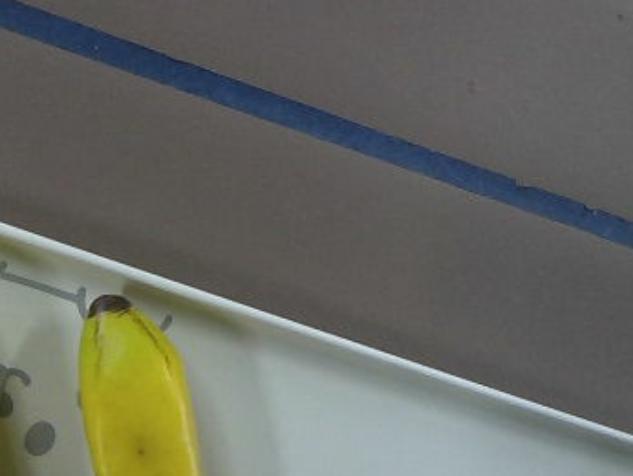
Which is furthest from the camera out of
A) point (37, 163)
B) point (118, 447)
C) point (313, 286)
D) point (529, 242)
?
point (529, 242)

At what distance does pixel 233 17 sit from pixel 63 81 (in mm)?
61

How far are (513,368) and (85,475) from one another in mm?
155

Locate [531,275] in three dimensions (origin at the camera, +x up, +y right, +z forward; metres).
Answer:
(-0.014, 0.081, 0.321)

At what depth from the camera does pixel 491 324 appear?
1.038ft

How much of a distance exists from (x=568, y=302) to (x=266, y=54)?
147mm

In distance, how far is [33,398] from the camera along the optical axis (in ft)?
0.892

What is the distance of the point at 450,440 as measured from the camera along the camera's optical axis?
310mm

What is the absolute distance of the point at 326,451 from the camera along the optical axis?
298 millimetres

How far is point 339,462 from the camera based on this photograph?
299 millimetres

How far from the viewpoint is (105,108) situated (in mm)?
278

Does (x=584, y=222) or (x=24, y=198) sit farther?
(x=584, y=222)

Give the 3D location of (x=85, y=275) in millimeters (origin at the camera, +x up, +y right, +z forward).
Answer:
(-12, -74, 274)

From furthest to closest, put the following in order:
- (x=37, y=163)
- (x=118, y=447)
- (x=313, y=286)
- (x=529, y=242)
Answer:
(x=529, y=242) → (x=313, y=286) → (x=37, y=163) → (x=118, y=447)

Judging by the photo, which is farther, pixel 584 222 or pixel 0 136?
pixel 584 222

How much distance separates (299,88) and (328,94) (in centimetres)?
1.1

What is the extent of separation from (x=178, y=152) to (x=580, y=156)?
0.154m

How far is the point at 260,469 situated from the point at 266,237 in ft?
0.255

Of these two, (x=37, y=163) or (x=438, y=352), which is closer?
(x=37, y=163)

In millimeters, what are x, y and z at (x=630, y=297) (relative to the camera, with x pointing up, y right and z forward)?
(-23, 122, 333)

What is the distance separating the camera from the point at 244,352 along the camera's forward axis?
11.40 inches

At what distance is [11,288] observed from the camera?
0.269m

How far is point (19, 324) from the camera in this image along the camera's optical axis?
270 mm
